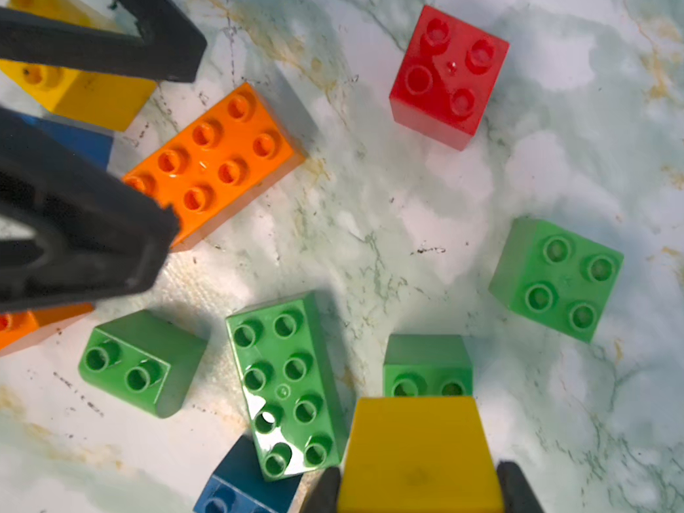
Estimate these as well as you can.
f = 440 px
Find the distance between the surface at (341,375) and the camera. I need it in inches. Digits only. 7.7
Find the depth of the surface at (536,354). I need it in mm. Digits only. 182
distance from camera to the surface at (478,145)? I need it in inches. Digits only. 7.0
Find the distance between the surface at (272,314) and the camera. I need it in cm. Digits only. 17.7
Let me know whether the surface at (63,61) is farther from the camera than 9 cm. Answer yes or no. Yes.
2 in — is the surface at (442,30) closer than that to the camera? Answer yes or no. No.
